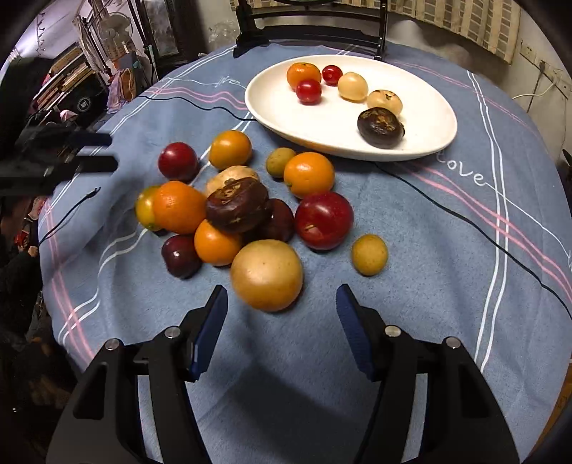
> From the camera's viewpoint, is the spot at x=435, y=99 closer in than the spot at x=449, y=314? Format: JSON
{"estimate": false}
> What's the length of the vector from the spot at x=449, y=314 to the spot at x=133, y=221? In millimetres, please. Format: JSON
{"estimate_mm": 289}
> What is the true 3D distance from the spot at x=291, y=222 to the spot at x=316, y=198? In millimetres, please. Format: JSON
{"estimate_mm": 24}
> Where along the depth axis is the spot at x=291, y=222, counting from the camera? In millimetres, please. Format: JSON
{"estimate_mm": 148}
> Which sits closer to the camera, the spot at x=133, y=221 or the spot at x=367, y=286, in this frame? Format: JSON
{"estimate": "spot at x=367, y=286"}
> Estimate, in the real 3D scene, the distance from the spot at x=435, y=99 to the spot at x=367, y=286. In millimetres, please. Format: JSON
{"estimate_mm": 263}
> How far does the spot at x=316, y=198 lie from the point of view of this shot? In millimetres, please. Format: JSON
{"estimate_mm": 137}
> depth from camera for the spot at x=384, y=273
In millimetres, please. Format: JSON
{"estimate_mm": 138}
